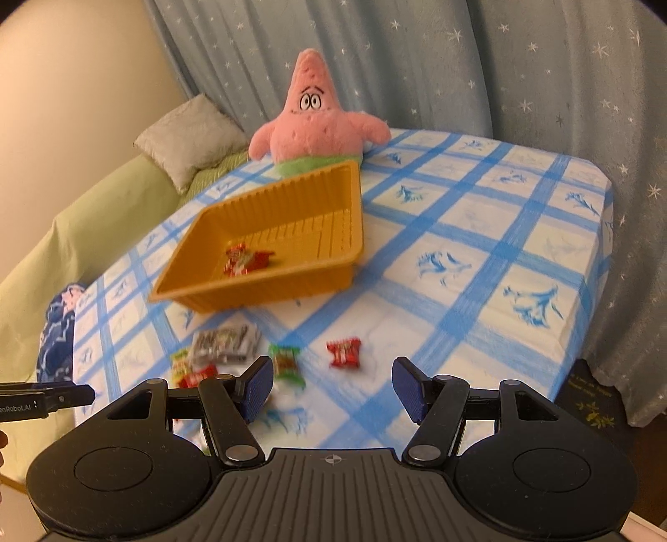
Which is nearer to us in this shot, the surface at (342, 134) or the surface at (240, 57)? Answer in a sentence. The closer one is the surface at (342, 134).
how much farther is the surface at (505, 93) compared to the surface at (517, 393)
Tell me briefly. Something like 410 millimeters.
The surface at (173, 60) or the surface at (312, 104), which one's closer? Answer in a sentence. It's the surface at (312, 104).
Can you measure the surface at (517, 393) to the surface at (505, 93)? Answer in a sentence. It comes to 678 millimeters.
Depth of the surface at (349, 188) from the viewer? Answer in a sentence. The surface at (349, 188) sits about 429 millimeters away.
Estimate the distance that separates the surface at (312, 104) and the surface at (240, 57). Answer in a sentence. The distance is about 905 millimeters.
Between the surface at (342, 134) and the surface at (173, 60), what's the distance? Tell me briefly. Just about 1434 millimeters.
